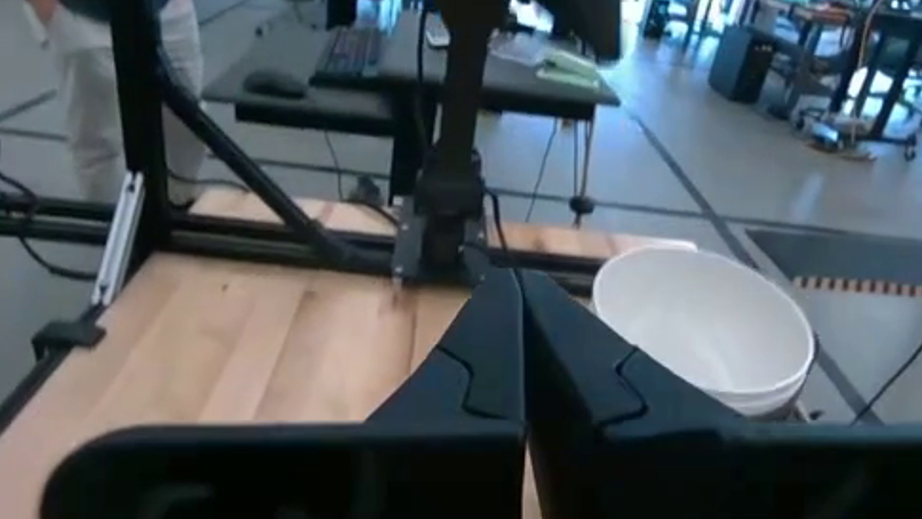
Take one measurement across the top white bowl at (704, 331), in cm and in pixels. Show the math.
True size ≈ 15.2 cm
Opposite edges: (610, 258), (806, 378)
Size in pixels = √((806 − 610)² + (378 − 258)²) = 230 px
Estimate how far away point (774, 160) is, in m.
3.815
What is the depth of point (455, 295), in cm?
77.0
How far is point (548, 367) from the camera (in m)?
0.078
